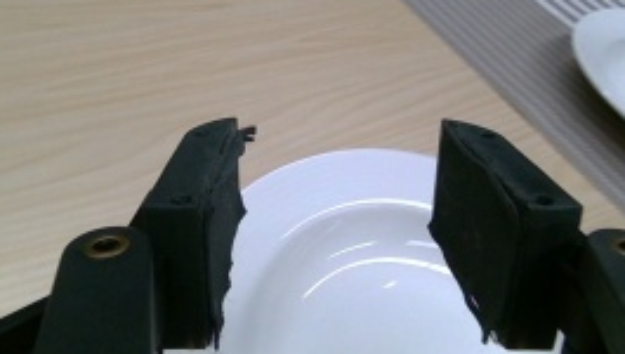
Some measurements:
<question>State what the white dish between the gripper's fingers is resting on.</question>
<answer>The white dish is on a light wood-grain surface.</answer>
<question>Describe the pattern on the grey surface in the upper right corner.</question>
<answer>Thin parallel stripes</answer>
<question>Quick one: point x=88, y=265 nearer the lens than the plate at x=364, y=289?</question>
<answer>yes</answer>
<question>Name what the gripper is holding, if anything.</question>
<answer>Nothing; the fingers are open</answer>
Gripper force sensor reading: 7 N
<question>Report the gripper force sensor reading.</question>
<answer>The gripper force sensor reads 7 N.</answer>
